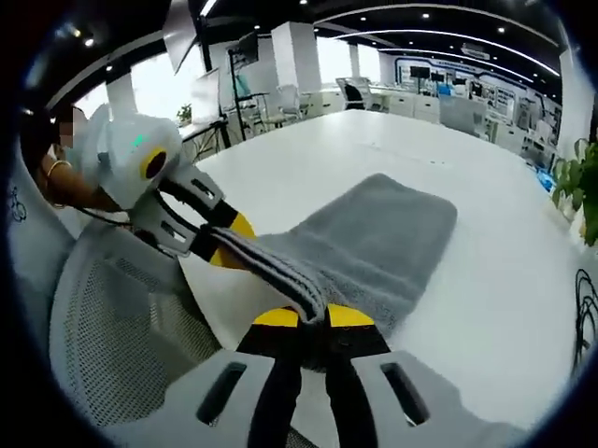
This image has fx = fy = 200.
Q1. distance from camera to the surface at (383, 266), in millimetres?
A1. 218 millimetres

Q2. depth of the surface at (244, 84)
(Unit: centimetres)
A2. 155.2 centimetres

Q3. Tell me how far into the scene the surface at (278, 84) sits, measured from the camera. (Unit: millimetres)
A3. 3986 millimetres

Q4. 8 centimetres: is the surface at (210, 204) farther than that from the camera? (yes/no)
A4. yes

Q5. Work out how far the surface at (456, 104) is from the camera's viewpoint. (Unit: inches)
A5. 59.2 inches

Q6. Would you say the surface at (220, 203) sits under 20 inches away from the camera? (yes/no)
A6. yes

